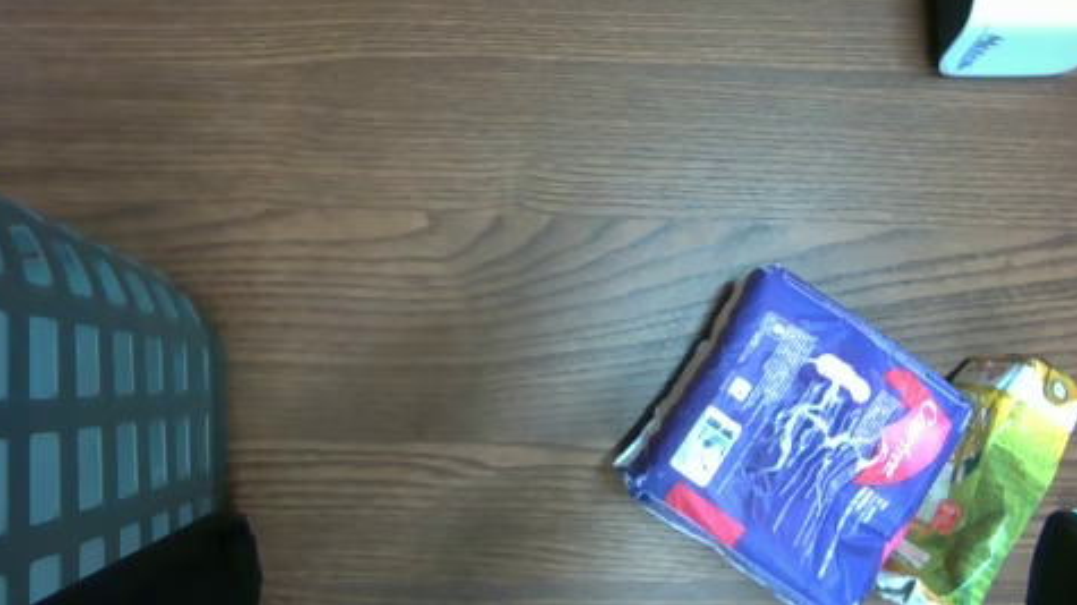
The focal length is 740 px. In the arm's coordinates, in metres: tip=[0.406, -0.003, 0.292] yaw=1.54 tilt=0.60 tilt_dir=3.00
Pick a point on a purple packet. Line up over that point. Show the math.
Purple packet: at (781, 461)
Going straight down, the gripper lands at: (584, 432)
Error right in the picture ~ 0.088 m
Error up in the picture ~ -0.008 m
Picture right, in the arm's axes = (cos(yaw), sin(yaw)) = (cos(1.54), sin(1.54)) = (0.031, 1.000)
Picture up, in the arm's axes = (-sin(yaw), cos(yaw)) = (-1.000, 0.031)
Move = error right * picture right + error up * picture up = 0.088 * (0.031, 1.000) + (-0.008) * (-1.000, 0.031) = (0.011, 0.088) m
New position = tip + move = (0.406, -0.003) + (0.011, 0.088) = (0.417, 0.085) m
Length of the move = sqrt(0.011**2 + 0.088**2) = 0.089 m
Lined up already (within 0.02 m)? 0.089 >= 0.02, so no
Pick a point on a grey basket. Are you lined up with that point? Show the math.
Grey basket: at (62, 347)
Going straight down, the gripper lands at: (584, 432)
Error right in the picture ~ -0.169 m
Error up in the picture ~ 0.033 m
Picture right, in the arm's axes = (cos(yaw), sin(yaw)) = (cos(1.54), sin(1.54)) = (0.031, 1.000)
Picture up, in the arm's axes = (-sin(yaw), cos(yaw)) = (-1.000, 0.031)
Move = error right * picture right + error up * picture up = -0.169 * (0.031, 1.000) + 0.033 * (-1.000, 0.031) = (-0.038, -0.168) m
New position = tip + move = (0.406, -0.003) + (-0.038, -0.168) = (0.368, -0.171) m
Length of the move = sqrt((-0.038)**2 + (-0.168)**2) = 0.172 m
Lined up (within 0.02 m)? 0.172 >= 0.02, so no
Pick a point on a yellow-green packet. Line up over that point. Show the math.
Yellow-green packet: at (942, 565)
Going straight down, the gripper lands at: (584, 432)
Error right in the picture ~ 0.167 m
Error up in the picture ~ -0.057 m
Picture right, in the arm's axes = (cos(yaw), sin(yaw)) = (cos(1.54), sin(1.54)) = (0.031, 1.000)
Picture up, in the arm's axes = (-sin(yaw), cos(yaw)) = (-1.000, 0.031)
Move = error right * picture right + error up * picture up = 0.167 * (0.031, 1.000) + (-0.057) * (-1.000, 0.031) = (0.062, 0.165) m
New position = tip + move = (0.406, -0.003) + (0.062, 0.165) = (0.468, 0.162) m
Length of the move = sqrt(0.062**2 + 0.165**2) = 0.176 m
Lined up already (within 0.02 m)? 0.176 >= 0.02, so no
